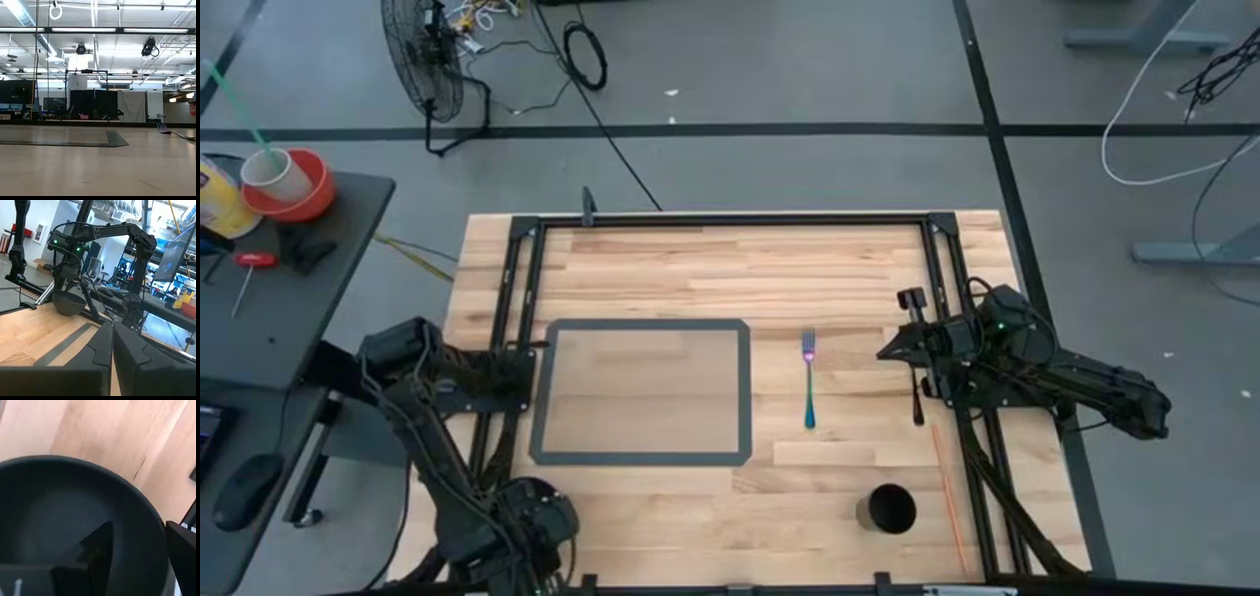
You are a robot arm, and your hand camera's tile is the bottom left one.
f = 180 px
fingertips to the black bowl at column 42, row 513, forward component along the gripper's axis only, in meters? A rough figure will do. 0.04 m.
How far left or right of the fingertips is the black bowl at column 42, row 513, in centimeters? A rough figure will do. Left by 8 cm.
